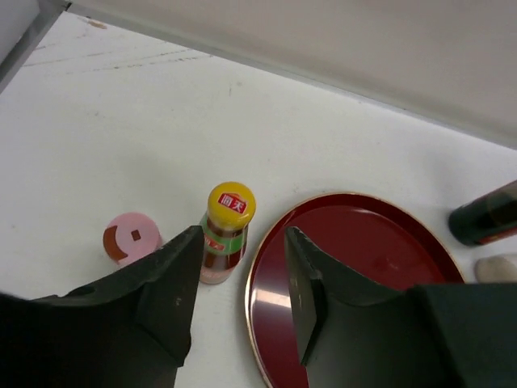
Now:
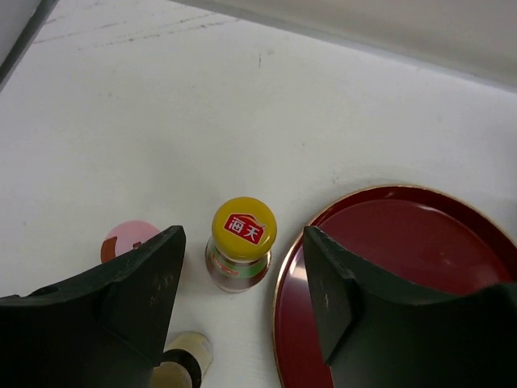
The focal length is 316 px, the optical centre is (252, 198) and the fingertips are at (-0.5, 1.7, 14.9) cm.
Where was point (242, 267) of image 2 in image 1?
[228, 238]
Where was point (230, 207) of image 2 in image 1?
[221, 188]
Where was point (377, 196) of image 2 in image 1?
[332, 202]
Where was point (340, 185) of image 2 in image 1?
[299, 194]
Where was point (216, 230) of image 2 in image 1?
[211, 206]
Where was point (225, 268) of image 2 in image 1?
[213, 243]
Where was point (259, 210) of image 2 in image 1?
[243, 190]
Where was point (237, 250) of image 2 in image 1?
[227, 219]
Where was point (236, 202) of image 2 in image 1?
[226, 185]
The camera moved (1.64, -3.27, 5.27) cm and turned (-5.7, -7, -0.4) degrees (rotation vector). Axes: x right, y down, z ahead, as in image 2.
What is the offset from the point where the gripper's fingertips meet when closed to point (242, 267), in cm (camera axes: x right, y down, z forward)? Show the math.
Same point in image 1: (228, 238)
Lens distortion: small
With the camera's turn undone = (228, 238) rotated by (5.7, 7, 0.4) degrees = (267, 206)
Parallax in y = 206 - 267 = -61 px
Pixels from centre = 206 - 198 = 8 px
Depth = (focal length * move down - pixels from centre * move ahead) / parallax = (316 * (-3.27) - 8 * 5.27) / (-61) = (-1033.32 - 42.16) / (-61) = -1075.48 / (-61) = 17.6 cm
Right of the camera = (x - centre x) * depth / focal length = (242 - 252) * 17.6 / 316 = -0.6 cm
Down from the camera = (y - centre y) * depth / focal length = (267 - 198) * 17.6 / 316 = 3.8 cm
Offset = (right, down, depth) - fingertips = (-0.6, 3.8, 17.6) - (-0.5, 1.7, 14.9) = (-0.1, 2.1, 2.7) cm
Is that point where the fingertips would close? no
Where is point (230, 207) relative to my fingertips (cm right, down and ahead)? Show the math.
Same point in image 1: (221, 188)
Lens distortion: small
With the camera's turn undone = (221, 188) rotated by (5.7, 7, 0.4) degrees = (260, 156)
Parallax in y = 156 - 207 = -51 px
Pixels from centre = 156 - 198 = -42 px
Depth = (focal length * move down - pixels from centre * move ahead) / parallax = (316 * (-3.27) - (-42) * 5.27) / (-51) = (-1033.32 - (-221.34)) / (-51) = -811.98 / (-51) = 15.9 cm
Right of the camera = (x - centre x) * depth / focal length = (230 - 252) * 15.9 / 316 = -1.1 cm
Down from the camera = (y - centre y) * depth / focal length = (207 - 198) * 15.9 / 316 = 0.5 cm
Offset = (right, down, depth) - fingertips = (-1.1, 0.5, 15.9) - (-0.5, 1.7, 14.9) = (-0.6, -1.2, 1.0) cm
Is that point where the fingertips would close? no
